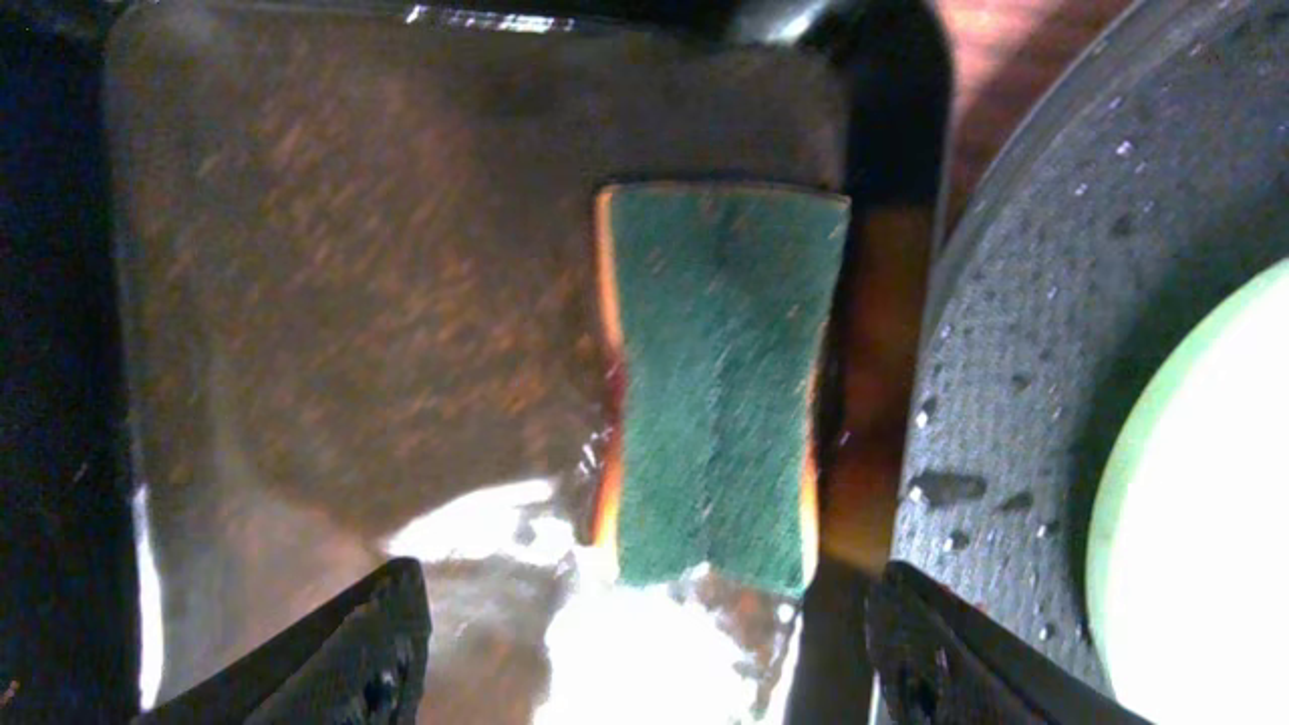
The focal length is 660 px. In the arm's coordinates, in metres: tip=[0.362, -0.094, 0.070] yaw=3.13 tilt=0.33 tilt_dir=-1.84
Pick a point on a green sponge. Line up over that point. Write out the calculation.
Green sponge: at (718, 250)
Going straight down, the gripper lands at: (627, 487)
Offset right in the picture ≈ 0.018 m
Offset up in the picture ≈ 0.051 m
Picture right, in the arm's axes = (cos(yaw), sin(yaw)) = (cos(3.13), sin(3.13)) = (-1.000, 0.012)
Picture up, in the arm's axes = (-sin(yaw), cos(yaw)) = (-0.012, -1.000)
Move = offset right × picture right + offset up × picture up = 0.018 × (-1.000, 0.012) + 0.051 × (-0.012, -1.000) = (-0.019, -0.051) m
New position = tip + move = (0.362, -0.094) + (-0.019, -0.051) = (0.343, -0.145) m
Distance to move = √((-0.019)² + (-0.051)²) = 0.054 m
Lined up before moving (within 0.02 m)? 0.054 ≥ 0.02, so no
